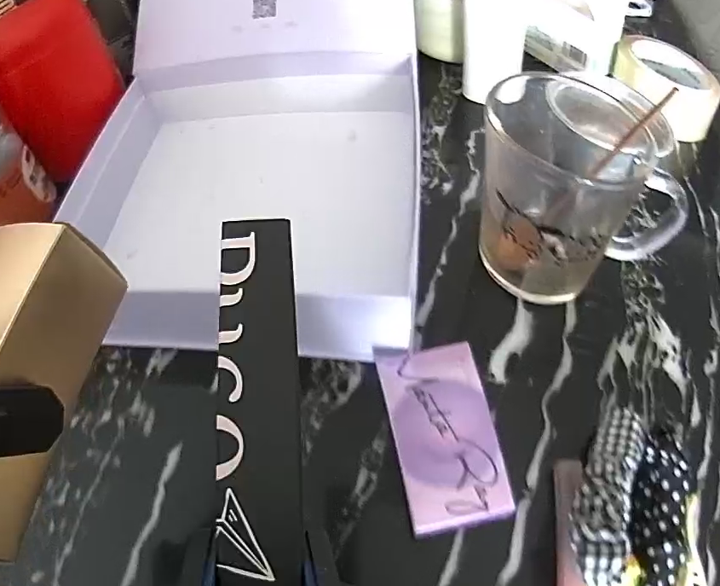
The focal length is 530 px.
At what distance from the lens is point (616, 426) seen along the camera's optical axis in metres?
0.24

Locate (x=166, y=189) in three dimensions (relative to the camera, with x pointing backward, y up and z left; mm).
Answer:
(-375, 83, 142)

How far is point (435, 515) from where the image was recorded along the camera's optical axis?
223mm

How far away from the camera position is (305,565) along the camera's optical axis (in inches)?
3.72

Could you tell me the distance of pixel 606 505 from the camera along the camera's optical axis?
197mm

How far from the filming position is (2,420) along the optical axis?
4.08 inches

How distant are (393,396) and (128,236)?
22.5 cm

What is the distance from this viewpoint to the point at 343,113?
0.41 metres

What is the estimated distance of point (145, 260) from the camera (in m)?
0.34

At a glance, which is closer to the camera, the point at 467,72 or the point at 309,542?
the point at 309,542

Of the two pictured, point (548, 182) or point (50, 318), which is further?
point (548, 182)

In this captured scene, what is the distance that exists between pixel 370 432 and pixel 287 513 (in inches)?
6.57

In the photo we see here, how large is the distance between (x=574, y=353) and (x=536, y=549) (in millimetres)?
113

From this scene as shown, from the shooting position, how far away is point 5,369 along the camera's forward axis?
0.12m

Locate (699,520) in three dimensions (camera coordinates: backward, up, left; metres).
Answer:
(-0.226, -0.108, -0.194)

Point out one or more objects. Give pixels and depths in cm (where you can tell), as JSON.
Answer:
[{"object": "tape roll", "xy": [666, 79]}, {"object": "glass mug", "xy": [567, 190]}, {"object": "long narrow black box", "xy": [258, 386], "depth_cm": 11.4}, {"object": "lilac box", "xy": [261, 200], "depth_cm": 35.8}, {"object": "gold box", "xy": [37, 315], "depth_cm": 12.6}, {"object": "small purple card box", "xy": [445, 446], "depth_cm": 24.1}]

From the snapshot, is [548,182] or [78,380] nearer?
[78,380]

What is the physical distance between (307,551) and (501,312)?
22.9 cm
